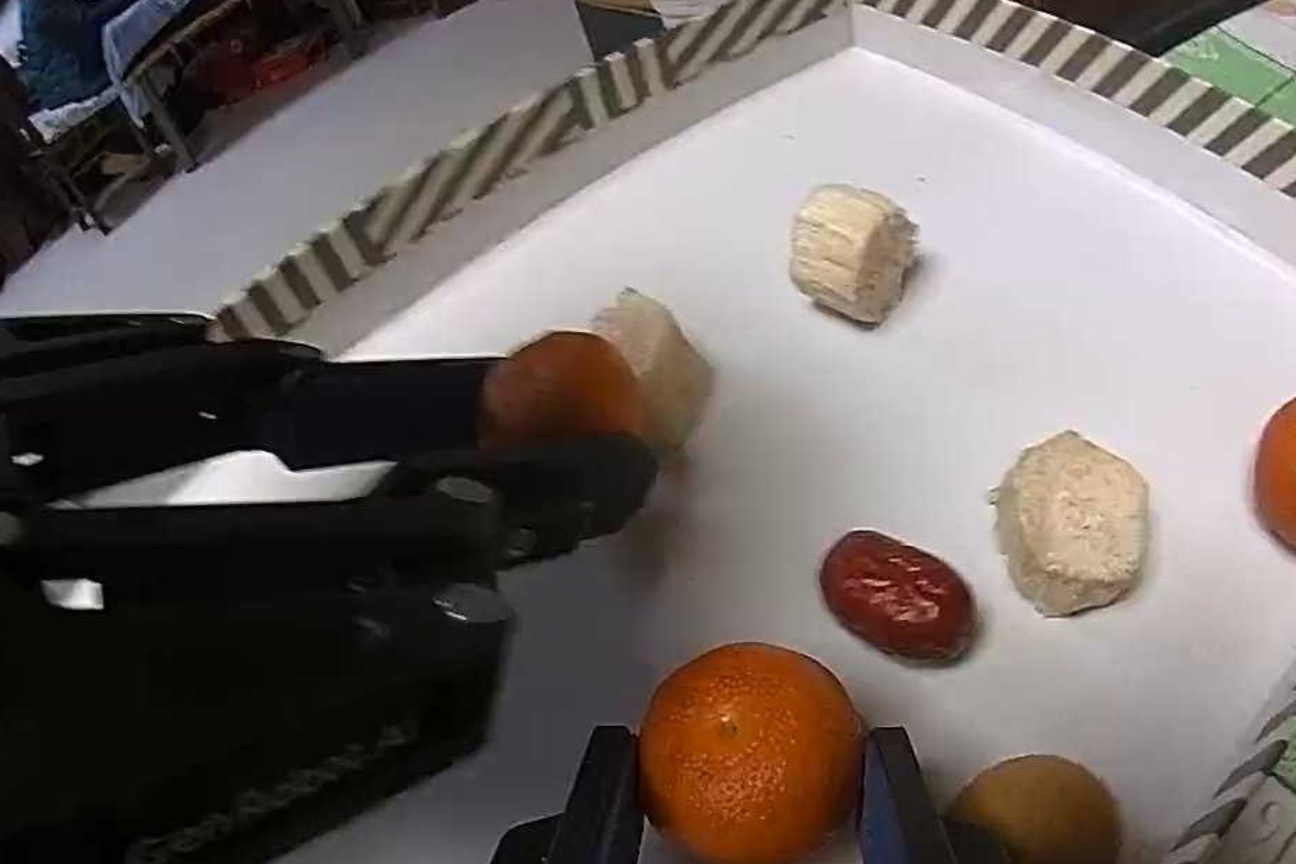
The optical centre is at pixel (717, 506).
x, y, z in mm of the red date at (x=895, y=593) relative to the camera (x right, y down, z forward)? [25, 10, 139]
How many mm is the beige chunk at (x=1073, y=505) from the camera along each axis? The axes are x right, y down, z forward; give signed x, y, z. [56, -4, 140]
